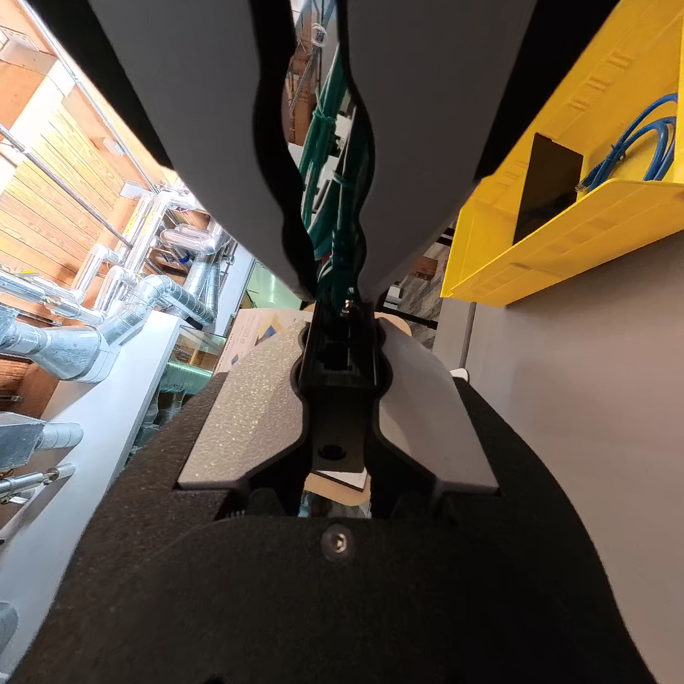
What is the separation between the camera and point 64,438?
231.1 centimetres

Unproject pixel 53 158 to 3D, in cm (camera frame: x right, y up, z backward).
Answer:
(-229.8, 145.9, -228.4)

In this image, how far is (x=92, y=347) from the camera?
2.345m

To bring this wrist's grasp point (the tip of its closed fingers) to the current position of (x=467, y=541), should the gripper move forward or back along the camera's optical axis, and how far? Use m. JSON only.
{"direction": "back", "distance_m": 0.094}

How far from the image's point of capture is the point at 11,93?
1.788 metres

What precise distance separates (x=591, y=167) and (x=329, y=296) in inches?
18.74

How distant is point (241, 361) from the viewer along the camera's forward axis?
0.321 feet

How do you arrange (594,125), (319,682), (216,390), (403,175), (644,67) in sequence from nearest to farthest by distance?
(319,682) < (403,175) < (216,390) < (644,67) < (594,125)

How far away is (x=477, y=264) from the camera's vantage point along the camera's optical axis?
1.632ft

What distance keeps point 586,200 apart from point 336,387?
283mm

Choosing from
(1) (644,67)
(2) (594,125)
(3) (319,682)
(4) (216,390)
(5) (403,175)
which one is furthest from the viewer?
(2) (594,125)

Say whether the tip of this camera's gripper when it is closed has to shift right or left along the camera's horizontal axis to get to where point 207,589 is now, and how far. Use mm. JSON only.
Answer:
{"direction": "left", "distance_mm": 20}

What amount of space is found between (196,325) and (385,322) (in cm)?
405.5

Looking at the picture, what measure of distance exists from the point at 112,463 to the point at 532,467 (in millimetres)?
3319

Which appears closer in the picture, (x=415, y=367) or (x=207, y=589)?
(x=207, y=589)

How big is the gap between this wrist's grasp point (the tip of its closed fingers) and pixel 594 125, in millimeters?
459

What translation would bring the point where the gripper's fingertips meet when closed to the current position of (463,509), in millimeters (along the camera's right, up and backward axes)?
(26, -43, 85)

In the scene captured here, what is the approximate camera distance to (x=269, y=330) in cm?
61.9

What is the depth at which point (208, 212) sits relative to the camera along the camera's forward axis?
0.073 metres

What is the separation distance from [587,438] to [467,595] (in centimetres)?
33.0

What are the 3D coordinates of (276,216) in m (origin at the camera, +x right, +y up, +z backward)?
(-0.016, 0.031, -0.072)

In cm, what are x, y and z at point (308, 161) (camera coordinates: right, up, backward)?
(-1.2, 6.4, -10.1)

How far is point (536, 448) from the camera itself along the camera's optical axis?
337mm

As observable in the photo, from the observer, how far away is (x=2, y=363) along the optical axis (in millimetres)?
2348

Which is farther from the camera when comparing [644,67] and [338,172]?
[644,67]

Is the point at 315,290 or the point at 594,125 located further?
the point at 594,125

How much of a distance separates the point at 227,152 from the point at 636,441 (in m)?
0.348
